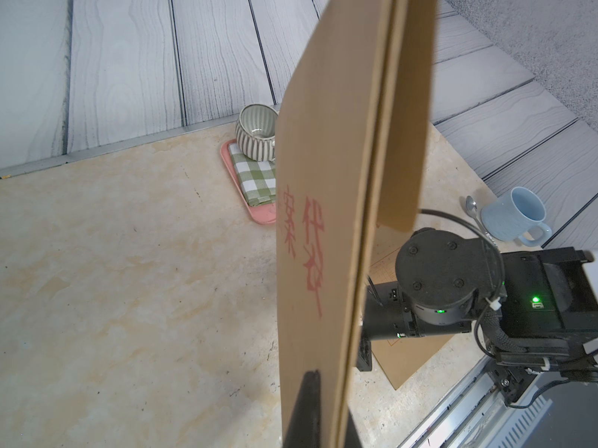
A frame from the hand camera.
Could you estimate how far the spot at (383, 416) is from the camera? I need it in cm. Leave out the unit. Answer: 38.5
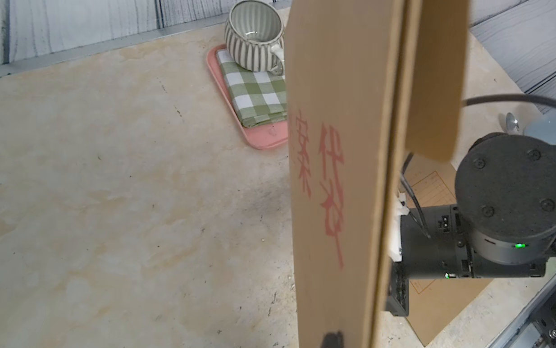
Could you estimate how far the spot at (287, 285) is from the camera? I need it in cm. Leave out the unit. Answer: 42.5
